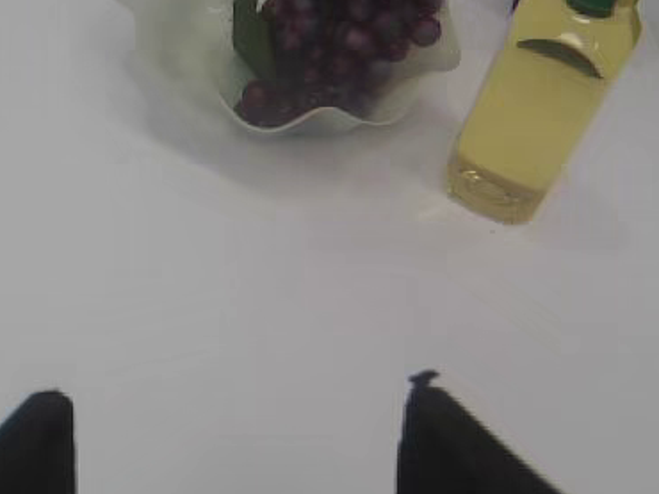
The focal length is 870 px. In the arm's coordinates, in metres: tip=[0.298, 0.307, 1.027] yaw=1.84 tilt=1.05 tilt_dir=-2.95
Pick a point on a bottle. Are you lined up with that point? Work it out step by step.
Bottle: pixel (572, 36)
Spot straight below the gripper: below the picture
Offset right in the picture ≈ 0.185 m
Offset up in the picture ≈ 0.283 m
Picture right, in the arm's axes = (cos(yaw), sin(yaw)) = (cos(1.84), sin(1.84)) = (-0.266, 0.964)
Picture up, in the arm's axes = (-sin(yaw), cos(yaw)) = (-0.964, -0.266)
Move = offset right × picture right + offset up × picture up = 0.185 × (-0.266, 0.964) + 0.283 × (-0.964, -0.266) = (-0.322, 0.103) m
Target = tip + move = (0.298, 0.307) + (-0.322, 0.103) = (-0.024, 0.410) m
Distance to move = √((-0.322)² + 0.103²) = 0.338 m
Lined up (within 0.02 m)? 0.338 ≥ 0.02, so no
